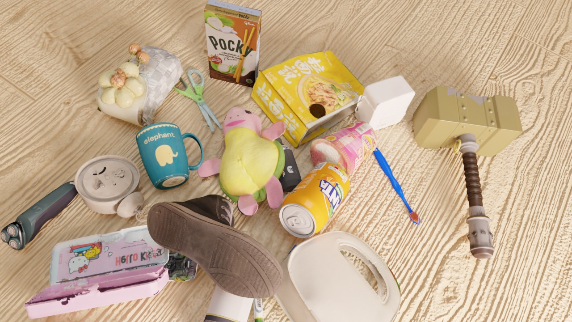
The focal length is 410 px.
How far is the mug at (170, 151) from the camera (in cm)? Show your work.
Endpoints: (140, 154), (204, 154)
Real size ≈ 11.8 cm
Apparent size = 204 - 140 = 64 px
Distance from the camera = focal length × real size / apparent size = 410 × 11.8 / 64 = 75.6 cm
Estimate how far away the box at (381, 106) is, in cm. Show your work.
Endpoints: (401, 75), (374, 130)
Real size ≈ 12.6 cm
Apparent size = √((401 - 374)² + (130 - 75)²) = 61 px
Distance from the camera = focal length × real size / apparent size = 410 × 12.6 / 61 = 84.7 cm
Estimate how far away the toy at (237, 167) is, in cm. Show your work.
Endpoints: (242, 108), (242, 213)
Real size ≈ 19.6 cm
Apparent size = 213 - 108 = 105 px
Distance from the camera = focal length × real size / apparent size = 410 × 19.6 / 105 = 76.5 cm
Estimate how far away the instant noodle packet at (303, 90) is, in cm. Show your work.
Endpoints: (270, 120), (341, 62)
Real size ≈ 19.5 cm
Apparent size = √((341 - 270)² + (120 - 62)²) = 92 px
Distance from the camera = focal length × real size / apparent size = 410 × 19.5 / 92 = 86.9 cm
